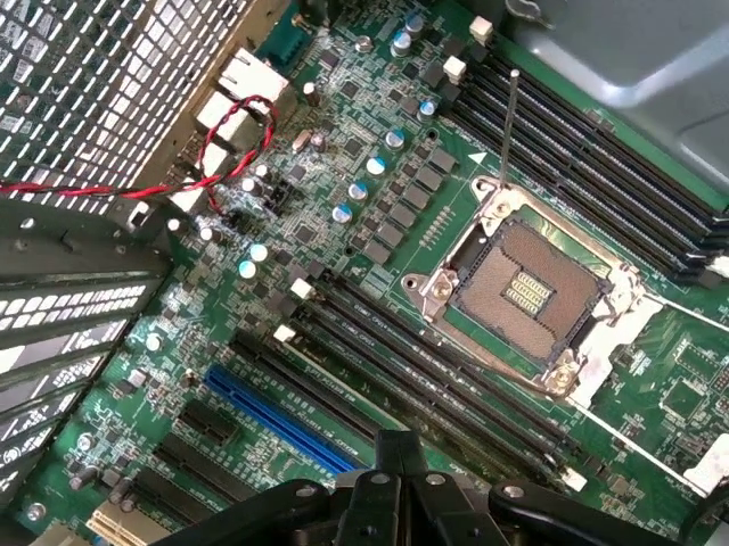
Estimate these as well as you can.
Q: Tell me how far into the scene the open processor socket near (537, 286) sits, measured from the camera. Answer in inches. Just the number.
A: 8.3
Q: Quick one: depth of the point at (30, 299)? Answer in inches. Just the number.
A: 5.1
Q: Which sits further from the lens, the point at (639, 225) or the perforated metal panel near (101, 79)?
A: point at (639, 225)
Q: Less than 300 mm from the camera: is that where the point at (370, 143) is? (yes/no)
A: Yes.
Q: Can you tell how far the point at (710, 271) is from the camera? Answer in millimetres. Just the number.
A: 193
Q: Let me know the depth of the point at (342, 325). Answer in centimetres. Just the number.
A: 21.3
